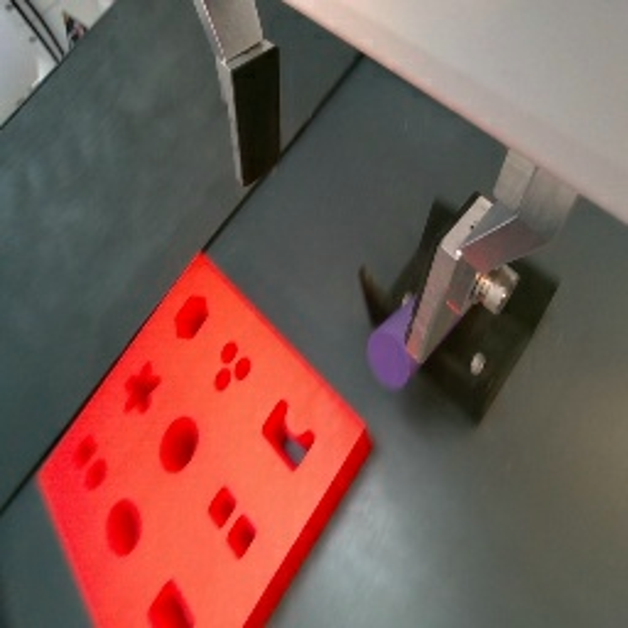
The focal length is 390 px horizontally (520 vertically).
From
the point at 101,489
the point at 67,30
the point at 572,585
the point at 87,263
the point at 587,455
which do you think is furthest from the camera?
the point at 67,30

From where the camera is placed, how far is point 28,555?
40.4cm

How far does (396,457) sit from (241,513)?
0.135m

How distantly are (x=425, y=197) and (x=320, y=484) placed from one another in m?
0.255

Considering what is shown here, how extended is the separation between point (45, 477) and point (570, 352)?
0.488 m

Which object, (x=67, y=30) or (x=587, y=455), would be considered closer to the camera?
(x=587, y=455)

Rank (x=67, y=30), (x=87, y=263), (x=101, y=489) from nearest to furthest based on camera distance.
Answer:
(x=101, y=489)
(x=87, y=263)
(x=67, y=30)

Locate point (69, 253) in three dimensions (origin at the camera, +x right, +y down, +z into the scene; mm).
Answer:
(-264, -53, 425)

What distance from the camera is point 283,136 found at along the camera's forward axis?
0.483 meters

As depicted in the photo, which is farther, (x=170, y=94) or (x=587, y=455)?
(x=170, y=94)

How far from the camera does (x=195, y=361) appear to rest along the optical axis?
0.365 meters

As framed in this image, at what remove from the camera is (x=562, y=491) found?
0.289 m

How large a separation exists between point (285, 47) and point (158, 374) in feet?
1.086

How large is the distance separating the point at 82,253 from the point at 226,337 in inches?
7.90

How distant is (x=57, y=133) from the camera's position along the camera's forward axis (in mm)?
410

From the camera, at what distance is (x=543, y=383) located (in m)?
0.318

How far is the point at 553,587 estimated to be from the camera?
272 mm

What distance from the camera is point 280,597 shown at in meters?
0.318

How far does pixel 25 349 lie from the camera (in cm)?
42.1

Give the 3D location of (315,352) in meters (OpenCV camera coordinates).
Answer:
(0.009, 0.027, 0.389)

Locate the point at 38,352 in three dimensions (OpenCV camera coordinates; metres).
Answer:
(-0.300, 0.030, 0.425)

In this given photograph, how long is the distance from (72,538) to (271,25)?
0.464 metres

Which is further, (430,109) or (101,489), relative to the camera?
(430,109)
